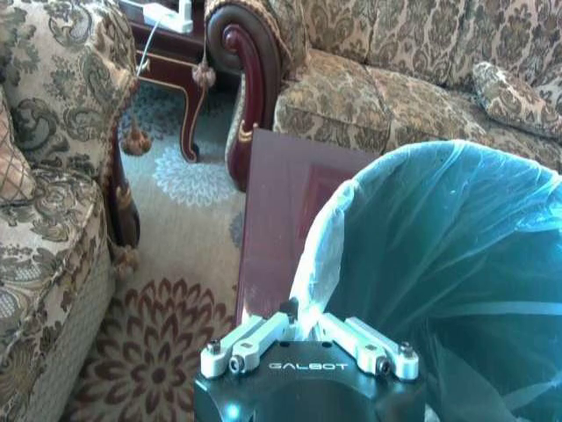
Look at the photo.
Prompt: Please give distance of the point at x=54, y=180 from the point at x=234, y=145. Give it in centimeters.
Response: Just about 76cm.

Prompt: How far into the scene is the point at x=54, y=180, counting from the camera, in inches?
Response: 26in from the camera.

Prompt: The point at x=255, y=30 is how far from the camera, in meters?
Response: It's 1.13m away.

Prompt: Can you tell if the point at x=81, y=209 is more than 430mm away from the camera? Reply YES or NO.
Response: YES.

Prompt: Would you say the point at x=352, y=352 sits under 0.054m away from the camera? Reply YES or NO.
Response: NO.

